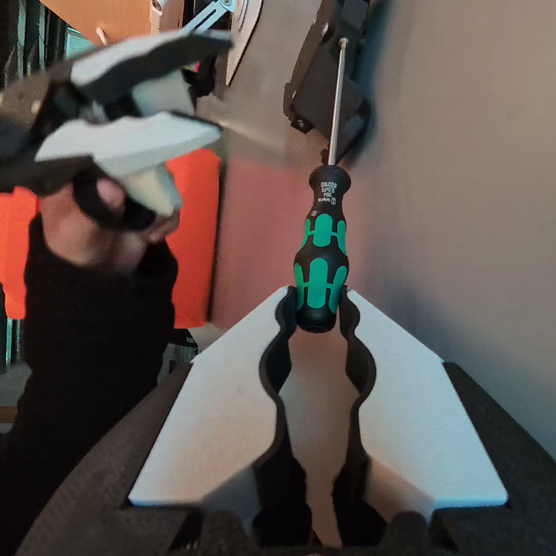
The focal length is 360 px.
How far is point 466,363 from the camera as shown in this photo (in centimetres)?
11.2

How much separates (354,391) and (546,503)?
12.4 centimetres

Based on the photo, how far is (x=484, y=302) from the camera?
0.362ft

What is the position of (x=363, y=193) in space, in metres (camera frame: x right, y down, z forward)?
(0.048, -0.043, 0.197)

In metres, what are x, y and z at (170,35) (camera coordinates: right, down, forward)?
(-0.058, -0.135, 0.239)

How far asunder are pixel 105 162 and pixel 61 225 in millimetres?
96

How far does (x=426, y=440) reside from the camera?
6.6 cm

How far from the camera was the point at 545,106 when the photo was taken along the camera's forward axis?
0.104 meters

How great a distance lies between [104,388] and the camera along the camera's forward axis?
33.7 centimetres

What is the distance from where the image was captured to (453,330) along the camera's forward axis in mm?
120

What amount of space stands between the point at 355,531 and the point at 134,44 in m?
0.298

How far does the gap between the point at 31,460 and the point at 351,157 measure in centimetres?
38.4

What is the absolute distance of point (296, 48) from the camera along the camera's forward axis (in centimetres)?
34.2

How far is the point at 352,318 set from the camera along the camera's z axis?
0.375 feet
